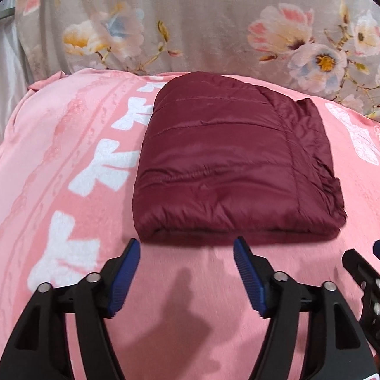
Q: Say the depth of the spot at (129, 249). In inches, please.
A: approx. 3.7 in
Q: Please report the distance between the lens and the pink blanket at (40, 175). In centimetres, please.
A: approx. 23.2 cm
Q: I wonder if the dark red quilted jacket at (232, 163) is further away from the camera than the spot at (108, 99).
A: no
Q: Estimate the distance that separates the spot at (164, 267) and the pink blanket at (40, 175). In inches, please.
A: approx. 10.4 in
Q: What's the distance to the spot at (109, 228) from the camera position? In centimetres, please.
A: approx. 18.0 cm
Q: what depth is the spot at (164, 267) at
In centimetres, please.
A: approx. 15.8 cm
